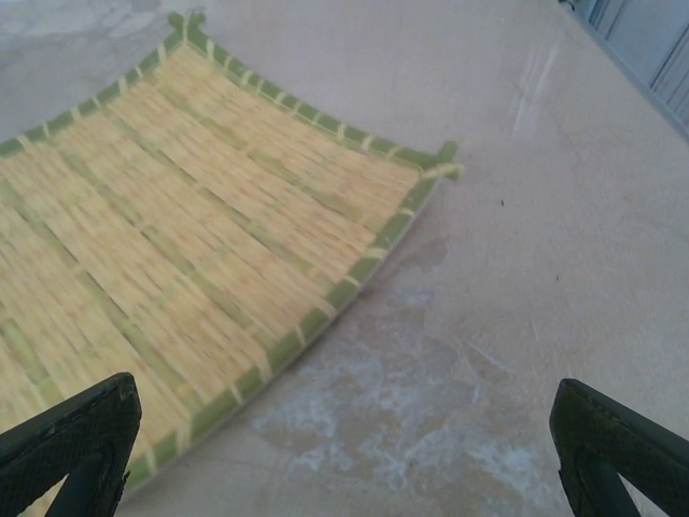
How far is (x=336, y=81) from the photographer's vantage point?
0.278 m

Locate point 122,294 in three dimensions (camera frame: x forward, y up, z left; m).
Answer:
(0.183, -0.017, 0.096)

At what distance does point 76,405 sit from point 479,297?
0.152 meters

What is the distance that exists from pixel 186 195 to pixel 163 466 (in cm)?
12.9

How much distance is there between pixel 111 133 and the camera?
24.5cm

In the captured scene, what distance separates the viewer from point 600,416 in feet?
0.251

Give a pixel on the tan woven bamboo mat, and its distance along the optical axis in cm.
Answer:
[195, 215], 20.8 cm

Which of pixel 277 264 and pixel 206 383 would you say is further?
pixel 277 264

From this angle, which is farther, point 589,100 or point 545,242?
point 589,100

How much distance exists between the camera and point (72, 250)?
0.199 metres

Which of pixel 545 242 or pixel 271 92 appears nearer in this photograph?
pixel 545 242

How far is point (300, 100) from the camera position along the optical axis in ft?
0.814

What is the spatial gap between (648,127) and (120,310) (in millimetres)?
294

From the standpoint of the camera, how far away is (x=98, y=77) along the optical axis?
11.47 inches

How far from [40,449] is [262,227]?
0.469 feet

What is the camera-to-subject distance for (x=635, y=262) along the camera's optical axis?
19.1cm

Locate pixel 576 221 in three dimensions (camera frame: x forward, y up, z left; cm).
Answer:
(20.5, 1.7, -11.4)

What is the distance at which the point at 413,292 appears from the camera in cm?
18.6
